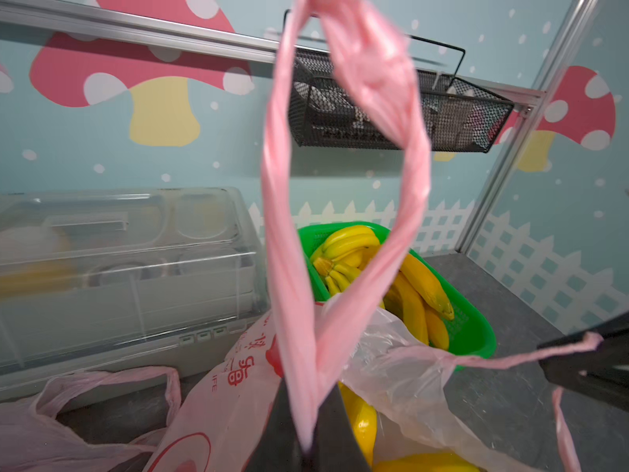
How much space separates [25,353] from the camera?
0.863ft

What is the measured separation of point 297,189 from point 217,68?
0.842ft

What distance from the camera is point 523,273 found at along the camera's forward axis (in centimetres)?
75.4

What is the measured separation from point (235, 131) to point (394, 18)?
348mm

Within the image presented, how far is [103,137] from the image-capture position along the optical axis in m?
0.399

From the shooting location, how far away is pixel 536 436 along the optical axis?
0.426 metres

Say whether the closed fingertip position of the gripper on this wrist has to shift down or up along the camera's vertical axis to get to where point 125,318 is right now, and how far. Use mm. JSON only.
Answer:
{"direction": "down", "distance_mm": 38}

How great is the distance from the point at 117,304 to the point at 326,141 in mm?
306

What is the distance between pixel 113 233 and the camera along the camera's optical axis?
30.7 cm

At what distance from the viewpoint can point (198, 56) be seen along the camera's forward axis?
0.394 m

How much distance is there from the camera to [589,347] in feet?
0.536

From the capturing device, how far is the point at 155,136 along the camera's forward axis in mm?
424

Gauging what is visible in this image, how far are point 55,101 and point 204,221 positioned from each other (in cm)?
27.0

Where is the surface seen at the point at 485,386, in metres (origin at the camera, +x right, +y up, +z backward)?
(0.301, -0.248, -0.482)

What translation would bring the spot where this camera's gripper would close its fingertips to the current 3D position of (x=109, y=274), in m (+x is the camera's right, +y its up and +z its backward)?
(-0.212, 0.011, -0.175)

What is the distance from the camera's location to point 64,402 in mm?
288

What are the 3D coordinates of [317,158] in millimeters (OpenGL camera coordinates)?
(6, 156, -559)

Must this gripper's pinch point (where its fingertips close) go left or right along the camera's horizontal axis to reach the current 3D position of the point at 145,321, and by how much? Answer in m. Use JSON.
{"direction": "left", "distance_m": 0.194}

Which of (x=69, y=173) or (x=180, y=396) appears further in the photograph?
(x=69, y=173)

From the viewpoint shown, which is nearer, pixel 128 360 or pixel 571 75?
pixel 128 360

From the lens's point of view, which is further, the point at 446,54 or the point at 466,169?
the point at 466,169

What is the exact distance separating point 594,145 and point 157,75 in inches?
35.07

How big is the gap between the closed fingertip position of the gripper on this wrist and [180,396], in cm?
34.7

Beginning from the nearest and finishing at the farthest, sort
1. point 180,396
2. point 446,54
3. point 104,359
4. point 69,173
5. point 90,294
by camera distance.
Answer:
point 90,294
point 104,359
point 180,396
point 69,173
point 446,54

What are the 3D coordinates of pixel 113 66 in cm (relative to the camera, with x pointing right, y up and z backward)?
(-28.8, 22.7, -36.2)

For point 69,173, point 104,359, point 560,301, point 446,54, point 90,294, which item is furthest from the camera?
point 560,301

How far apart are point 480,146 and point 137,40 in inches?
21.92
